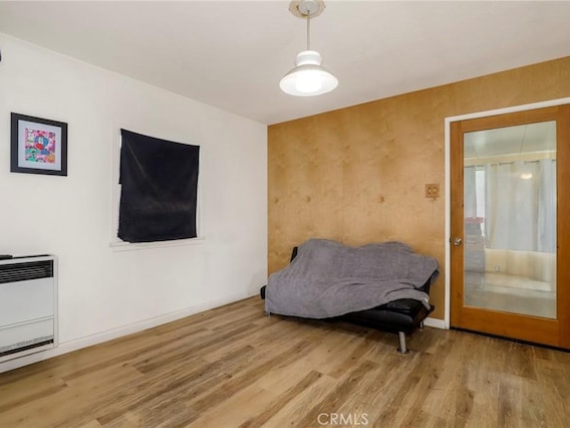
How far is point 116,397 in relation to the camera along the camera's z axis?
1991 mm

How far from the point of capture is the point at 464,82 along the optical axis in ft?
10.4

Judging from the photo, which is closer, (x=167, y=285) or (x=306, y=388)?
(x=306, y=388)

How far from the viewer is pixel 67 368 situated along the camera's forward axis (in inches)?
92.7

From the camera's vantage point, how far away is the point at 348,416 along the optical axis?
183 centimetres

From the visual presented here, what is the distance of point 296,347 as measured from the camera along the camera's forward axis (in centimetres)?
279

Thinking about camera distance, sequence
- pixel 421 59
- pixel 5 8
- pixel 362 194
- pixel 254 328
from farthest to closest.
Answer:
pixel 362 194
pixel 254 328
pixel 421 59
pixel 5 8

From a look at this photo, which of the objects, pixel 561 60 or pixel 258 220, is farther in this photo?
pixel 258 220

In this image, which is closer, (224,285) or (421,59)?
(421,59)

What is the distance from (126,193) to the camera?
117 inches

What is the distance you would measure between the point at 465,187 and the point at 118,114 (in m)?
3.62

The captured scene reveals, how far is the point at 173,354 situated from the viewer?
2623mm

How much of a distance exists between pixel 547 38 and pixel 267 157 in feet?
11.1

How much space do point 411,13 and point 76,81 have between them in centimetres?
281

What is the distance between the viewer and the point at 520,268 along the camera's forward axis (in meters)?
2.95

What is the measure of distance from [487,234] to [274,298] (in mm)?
2342

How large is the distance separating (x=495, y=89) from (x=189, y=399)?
379cm

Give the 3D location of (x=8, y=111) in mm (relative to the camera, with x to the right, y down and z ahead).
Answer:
(-2165, -805, 2319)

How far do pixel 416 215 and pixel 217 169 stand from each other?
8.27 feet

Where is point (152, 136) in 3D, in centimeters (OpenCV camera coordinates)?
(-144, -84, 324)

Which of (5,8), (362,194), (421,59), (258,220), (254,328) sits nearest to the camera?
(5,8)

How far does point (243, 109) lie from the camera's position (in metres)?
4.00

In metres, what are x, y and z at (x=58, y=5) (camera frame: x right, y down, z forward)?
(-1.50, -1.38, 1.97)
